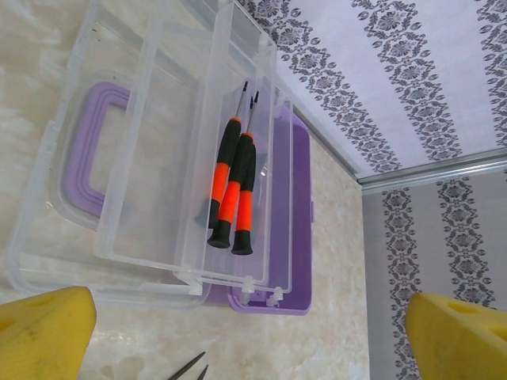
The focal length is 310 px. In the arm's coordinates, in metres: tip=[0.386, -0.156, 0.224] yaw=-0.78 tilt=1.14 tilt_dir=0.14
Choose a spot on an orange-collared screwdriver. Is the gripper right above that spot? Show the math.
Orange-collared screwdriver: at (233, 128)
Where the gripper would land: (10, 304)
Offset right in the image ≈ 0.083 m
Offset up in the image ≈ 0.134 m
Image right, in the arm's axes = (cos(yaw), sin(yaw)) = (cos(-0.78), sin(-0.78)) = (0.711, -0.703)
Image up, in the arm's axes = (-sin(yaw), cos(yaw)) = (0.703, 0.711)
Move = offset right * image right + offset up * image up = 0.083 * (0.711, -0.703) + 0.134 * (0.703, 0.711) = (0.153, 0.037) m
Goal = tip + move = (0.386, -0.156) + (0.153, 0.037) = (0.539, -0.119) m
Distance to move = sqrt(0.153^2 + 0.037^2) = 0.157 m
Lined up (within 0.02 m)? 0.157 >= 0.02, so no
